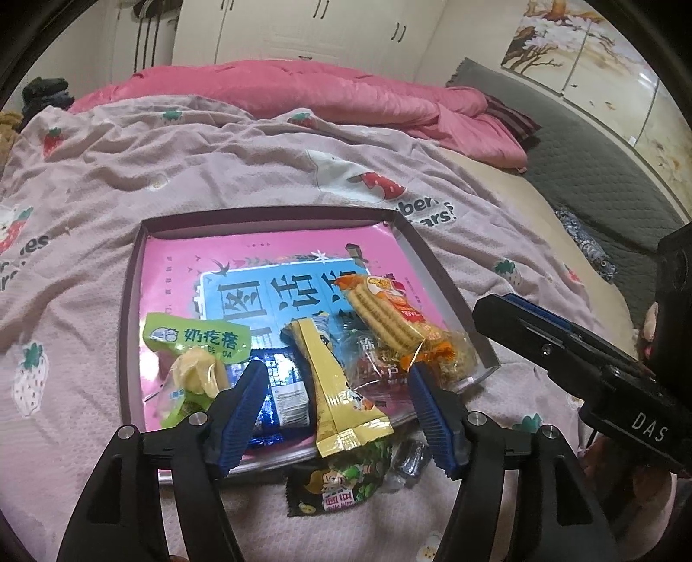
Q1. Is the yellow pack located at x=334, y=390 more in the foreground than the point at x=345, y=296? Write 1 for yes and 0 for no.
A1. 1

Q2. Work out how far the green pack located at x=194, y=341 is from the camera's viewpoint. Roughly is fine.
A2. Approximately 15 centimeters.

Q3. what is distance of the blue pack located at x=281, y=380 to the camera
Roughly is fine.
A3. It's about 16 centimeters away.

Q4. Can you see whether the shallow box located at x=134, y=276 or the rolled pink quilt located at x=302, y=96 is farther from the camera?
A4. Farther: the rolled pink quilt

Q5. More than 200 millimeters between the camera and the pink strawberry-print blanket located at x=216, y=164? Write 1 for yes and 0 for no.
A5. 1

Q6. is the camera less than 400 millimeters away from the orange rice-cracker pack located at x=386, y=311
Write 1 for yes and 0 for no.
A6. 1

